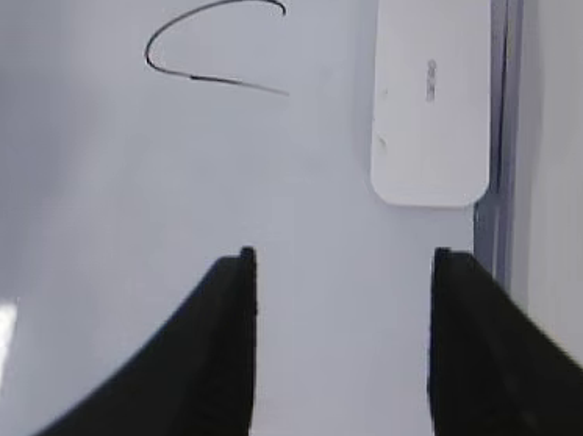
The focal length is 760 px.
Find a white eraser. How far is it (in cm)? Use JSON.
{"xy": [430, 139], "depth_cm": 39.7}
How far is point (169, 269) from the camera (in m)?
0.429
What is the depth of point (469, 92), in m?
0.401
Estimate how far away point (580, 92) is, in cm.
43.5
